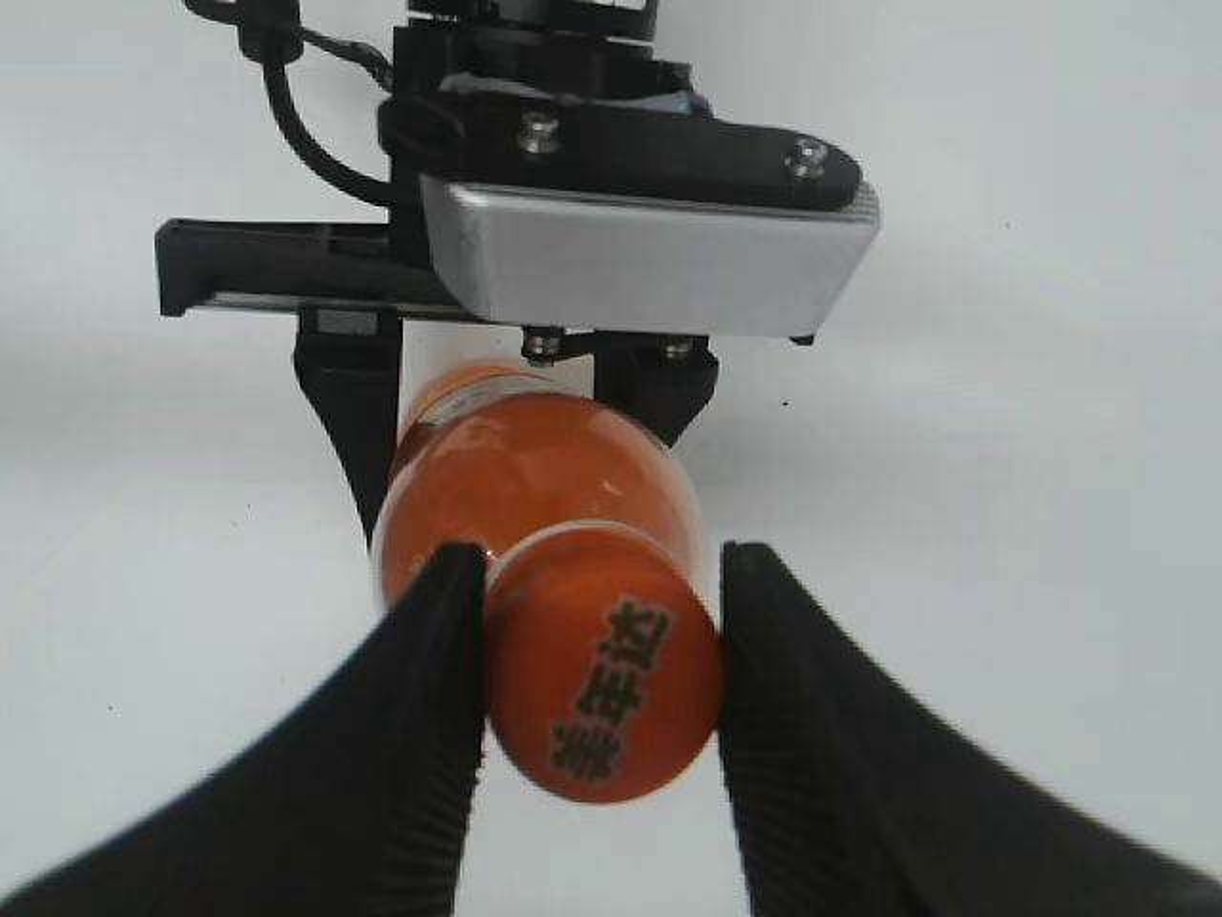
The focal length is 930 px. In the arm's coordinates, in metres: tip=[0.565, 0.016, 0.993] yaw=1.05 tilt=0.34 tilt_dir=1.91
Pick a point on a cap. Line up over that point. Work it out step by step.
Cap: at (606, 679)
Where the gripper would land: (606, 621)
Gap right in the picture ≈ -0.002 m
Gap up in the picture ≈ -0.004 m
Picture right, in the arm's axes = (cos(yaw), sin(yaw)) = (cos(1.05), sin(1.05)) = (0.498, 0.867)
Picture up, in the arm's axes = (-sin(yaw), cos(yaw)) = (-0.867, 0.498)
Move = gap right × picture right + gap up × picture up = -0.002 × (0.498, 0.867) + (-0.004) × (-0.867, 0.498) = (0.002, -0.004) m
New position = tip + move = (0.565, 0.016) + (0.002, -0.004) = (0.567, 0.012) m
Distance to move = √(0.002² + (-0.004)²) = 0.004 m
Lined up already (within 0.02 m)? 0.004 < 0.02, so yes
